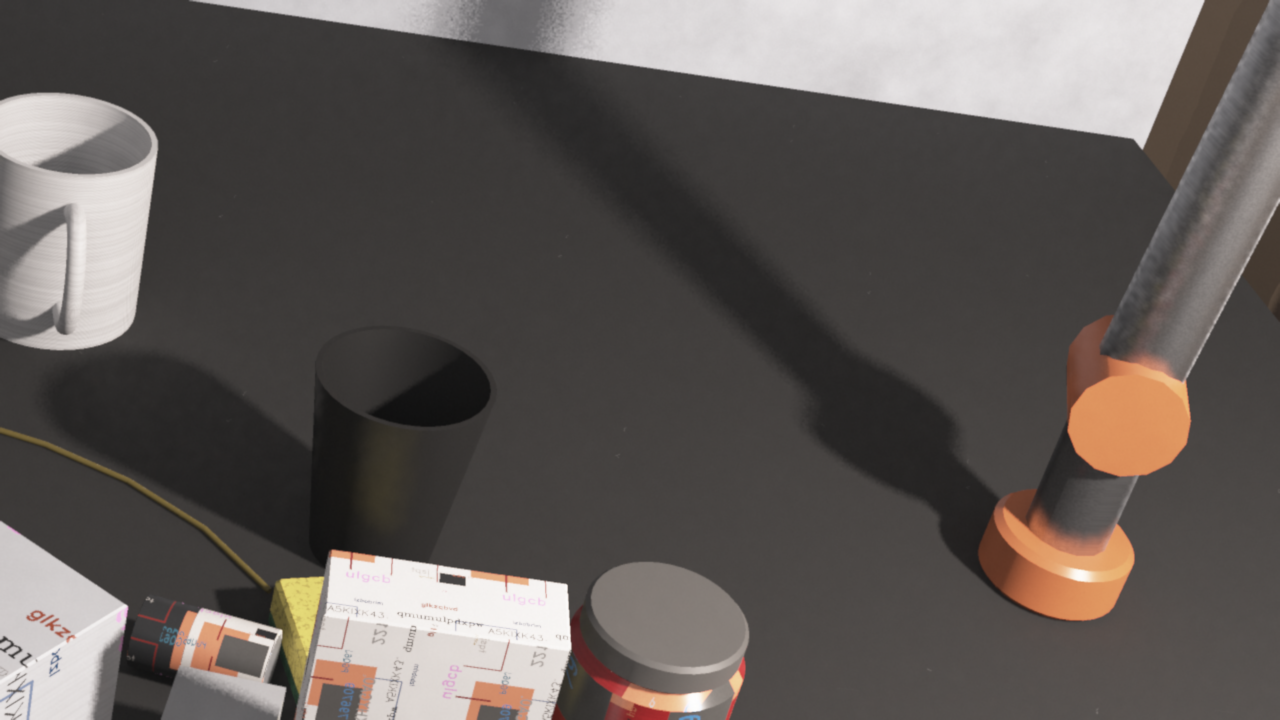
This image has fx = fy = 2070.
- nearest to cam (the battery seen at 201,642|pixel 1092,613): The battery seen at 201,642
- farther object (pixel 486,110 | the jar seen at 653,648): Pixel 486,110
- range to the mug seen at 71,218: 1.056 metres
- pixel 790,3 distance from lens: 1.614 metres
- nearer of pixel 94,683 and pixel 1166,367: Pixel 94,683
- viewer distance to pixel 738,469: 1.179 metres
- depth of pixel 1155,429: 1.067 metres
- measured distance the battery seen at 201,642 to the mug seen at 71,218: 0.263 metres
